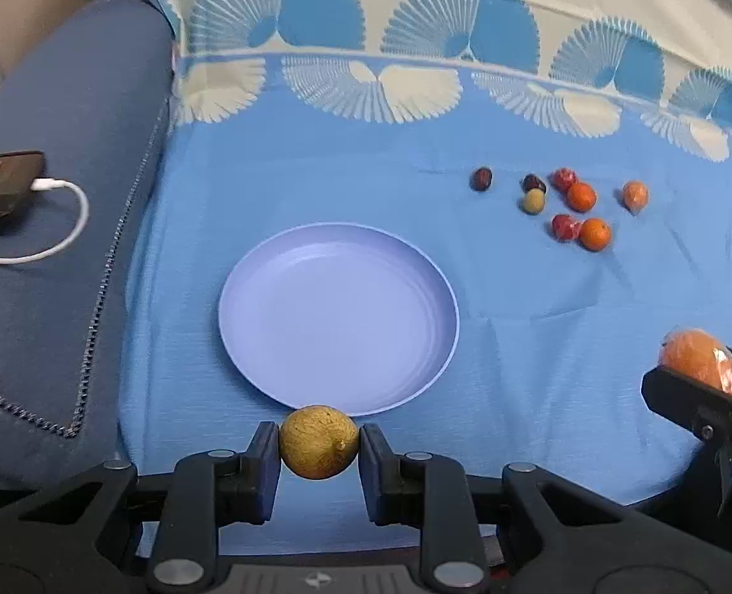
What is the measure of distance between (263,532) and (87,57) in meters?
0.530

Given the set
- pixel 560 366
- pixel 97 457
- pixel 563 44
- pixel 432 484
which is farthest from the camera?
pixel 563 44

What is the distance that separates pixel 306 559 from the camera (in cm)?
29.5

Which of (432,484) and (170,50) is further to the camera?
(170,50)

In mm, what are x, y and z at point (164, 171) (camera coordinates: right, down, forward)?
(-235, -151, 513)

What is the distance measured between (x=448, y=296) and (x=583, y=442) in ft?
0.572

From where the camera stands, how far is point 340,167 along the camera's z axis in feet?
1.827

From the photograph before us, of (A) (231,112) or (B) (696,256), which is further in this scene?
(A) (231,112)

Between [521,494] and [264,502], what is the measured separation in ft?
0.180

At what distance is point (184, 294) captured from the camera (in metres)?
0.414

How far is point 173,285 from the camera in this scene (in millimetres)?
417

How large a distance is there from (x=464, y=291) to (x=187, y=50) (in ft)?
1.760

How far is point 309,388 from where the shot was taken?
36.8 centimetres

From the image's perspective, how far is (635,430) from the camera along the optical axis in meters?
0.368

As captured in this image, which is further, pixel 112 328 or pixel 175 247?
pixel 175 247

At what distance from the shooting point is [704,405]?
0.455 ft

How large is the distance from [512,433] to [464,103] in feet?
1.688

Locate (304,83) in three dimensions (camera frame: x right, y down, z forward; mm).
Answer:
(-86, -322, 662)

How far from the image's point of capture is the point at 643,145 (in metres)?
0.671

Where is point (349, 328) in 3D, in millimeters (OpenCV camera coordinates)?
(-15, 27, 407)

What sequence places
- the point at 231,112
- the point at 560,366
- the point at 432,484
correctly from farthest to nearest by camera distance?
the point at 231,112
the point at 560,366
the point at 432,484

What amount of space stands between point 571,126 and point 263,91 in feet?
1.566

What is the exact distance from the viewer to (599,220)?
1.641 feet
